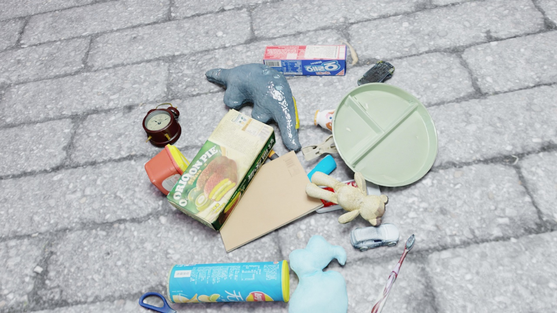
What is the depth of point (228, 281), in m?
0.68
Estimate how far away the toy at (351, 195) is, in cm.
76.2
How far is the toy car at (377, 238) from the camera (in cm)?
74.6
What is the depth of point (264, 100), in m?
0.91
